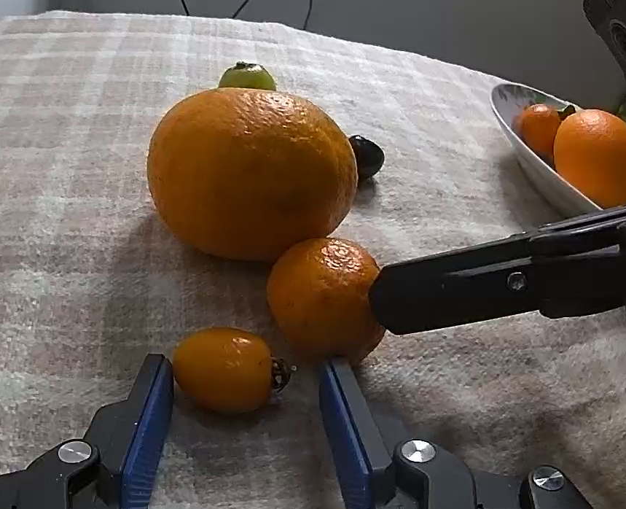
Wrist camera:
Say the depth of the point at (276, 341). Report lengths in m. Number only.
0.14
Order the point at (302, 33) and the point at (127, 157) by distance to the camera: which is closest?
point at (127, 157)
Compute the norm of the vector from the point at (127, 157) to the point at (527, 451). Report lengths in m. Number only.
0.20
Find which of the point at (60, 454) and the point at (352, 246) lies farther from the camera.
point at (352, 246)
